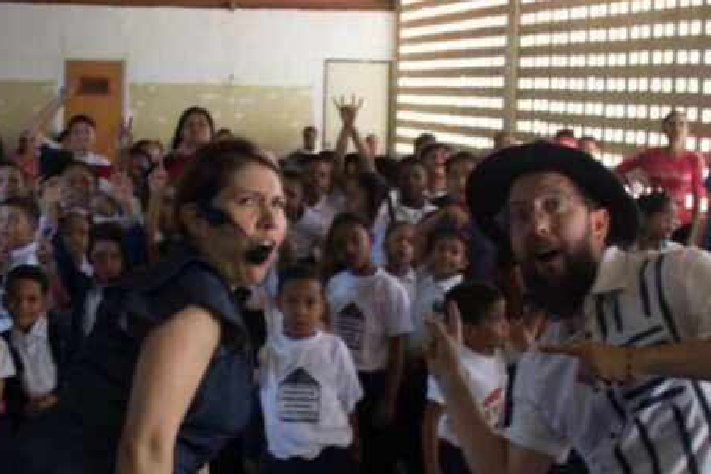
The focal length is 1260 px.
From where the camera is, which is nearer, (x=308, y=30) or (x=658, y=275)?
(x=658, y=275)

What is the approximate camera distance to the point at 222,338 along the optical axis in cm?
229

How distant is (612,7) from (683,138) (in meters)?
4.97

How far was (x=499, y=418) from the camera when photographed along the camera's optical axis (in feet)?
16.0

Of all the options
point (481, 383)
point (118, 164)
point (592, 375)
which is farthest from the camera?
point (118, 164)

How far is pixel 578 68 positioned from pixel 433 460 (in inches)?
414

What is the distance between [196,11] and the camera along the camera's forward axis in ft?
70.3

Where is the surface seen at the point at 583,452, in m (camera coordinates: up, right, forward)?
(-0.49, 0.51, 2.94)

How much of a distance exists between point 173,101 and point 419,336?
16286 millimetres

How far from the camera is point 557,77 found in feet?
50.3

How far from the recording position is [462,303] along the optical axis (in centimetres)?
502

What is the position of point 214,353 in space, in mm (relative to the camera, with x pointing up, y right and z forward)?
(-212, -257, 2272)

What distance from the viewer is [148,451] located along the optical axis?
2.15 meters

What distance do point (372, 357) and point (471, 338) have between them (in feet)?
2.33

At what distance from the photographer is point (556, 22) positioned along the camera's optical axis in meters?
15.5

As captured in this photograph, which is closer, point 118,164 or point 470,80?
point 118,164

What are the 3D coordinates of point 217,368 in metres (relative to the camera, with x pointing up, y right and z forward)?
(-0.24, -0.26, 2.32)

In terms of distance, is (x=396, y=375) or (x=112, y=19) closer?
(x=396, y=375)

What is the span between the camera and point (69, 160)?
8193mm

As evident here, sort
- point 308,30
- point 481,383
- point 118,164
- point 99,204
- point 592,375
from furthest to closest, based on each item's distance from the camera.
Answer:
1. point 308,30
2. point 118,164
3. point 99,204
4. point 481,383
5. point 592,375

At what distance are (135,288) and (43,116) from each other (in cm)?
580

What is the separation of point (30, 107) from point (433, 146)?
12369 millimetres

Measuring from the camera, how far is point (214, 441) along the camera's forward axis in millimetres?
2381
